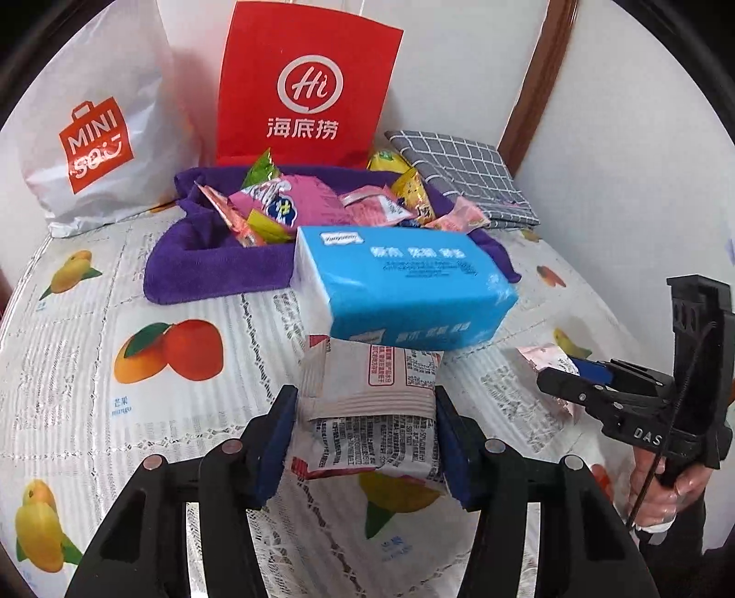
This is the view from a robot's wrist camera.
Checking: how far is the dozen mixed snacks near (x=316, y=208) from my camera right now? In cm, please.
Estimated at 20.8 cm.
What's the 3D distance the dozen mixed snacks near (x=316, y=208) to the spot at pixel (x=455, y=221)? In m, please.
Estimated: 0.192 m.
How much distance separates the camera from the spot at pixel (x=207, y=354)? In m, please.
The spot at pixel (x=207, y=354) sits about 0.162 m away.
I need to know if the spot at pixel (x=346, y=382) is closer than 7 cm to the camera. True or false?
False.
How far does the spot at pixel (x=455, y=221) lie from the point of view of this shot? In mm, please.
Depth: 323 mm.
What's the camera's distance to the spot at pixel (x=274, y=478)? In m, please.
The camera is 0.076 m from the spot at pixel (x=274, y=478).
